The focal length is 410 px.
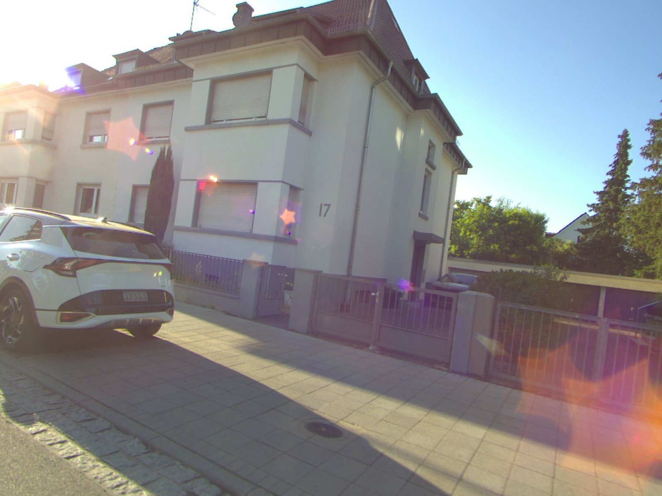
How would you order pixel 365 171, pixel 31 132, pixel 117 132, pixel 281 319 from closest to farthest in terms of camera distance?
1. pixel 281 319
2. pixel 365 171
3. pixel 117 132
4. pixel 31 132

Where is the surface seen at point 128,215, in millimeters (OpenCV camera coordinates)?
(-7869, -1194, 15870)

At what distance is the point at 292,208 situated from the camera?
38.2 ft

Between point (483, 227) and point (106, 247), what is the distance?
34.0 metres

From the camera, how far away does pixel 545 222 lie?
39.6 metres

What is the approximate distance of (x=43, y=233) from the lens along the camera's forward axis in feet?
15.9

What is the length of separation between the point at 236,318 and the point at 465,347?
4517 mm

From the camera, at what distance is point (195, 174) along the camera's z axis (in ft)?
41.6

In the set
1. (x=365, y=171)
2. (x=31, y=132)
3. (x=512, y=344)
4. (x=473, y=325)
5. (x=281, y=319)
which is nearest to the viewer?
(x=473, y=325)

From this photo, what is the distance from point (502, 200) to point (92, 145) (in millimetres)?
48764

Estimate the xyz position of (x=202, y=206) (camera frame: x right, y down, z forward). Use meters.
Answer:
(-3.97, -1.24, 12.65)

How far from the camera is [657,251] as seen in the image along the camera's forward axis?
27.3 m

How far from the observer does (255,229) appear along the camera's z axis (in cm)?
1123

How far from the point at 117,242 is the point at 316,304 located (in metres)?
3.84

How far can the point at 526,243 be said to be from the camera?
36588 mm

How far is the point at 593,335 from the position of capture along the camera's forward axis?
14.4m

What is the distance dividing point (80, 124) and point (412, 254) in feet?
50.9

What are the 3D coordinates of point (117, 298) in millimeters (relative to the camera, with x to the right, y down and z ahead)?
(-2551, 580, 4837)

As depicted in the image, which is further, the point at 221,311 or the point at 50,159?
the point at 50,159

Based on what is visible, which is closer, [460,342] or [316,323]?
[460,342]

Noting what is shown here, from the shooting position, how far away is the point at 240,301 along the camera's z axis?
28.4ft

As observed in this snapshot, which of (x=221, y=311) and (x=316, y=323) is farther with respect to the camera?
(x=221, y=311)

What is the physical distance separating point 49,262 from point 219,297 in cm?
457
